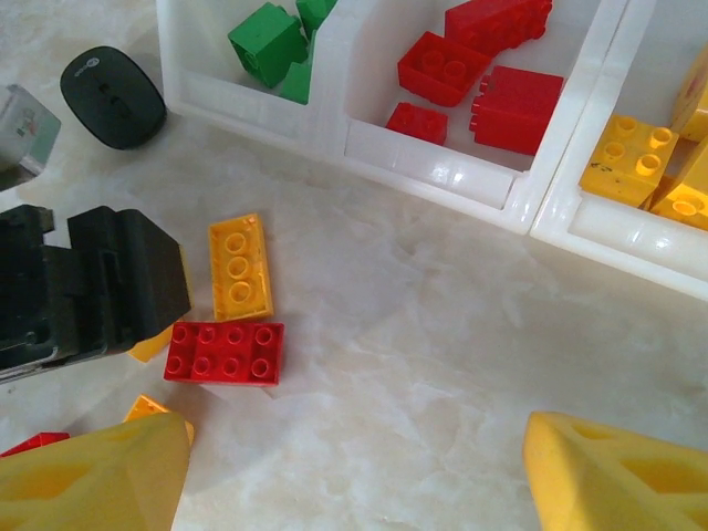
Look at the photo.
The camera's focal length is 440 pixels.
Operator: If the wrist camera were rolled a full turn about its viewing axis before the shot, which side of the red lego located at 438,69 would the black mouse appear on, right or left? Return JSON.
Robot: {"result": "left"}
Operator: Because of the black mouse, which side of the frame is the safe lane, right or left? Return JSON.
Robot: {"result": "right"}
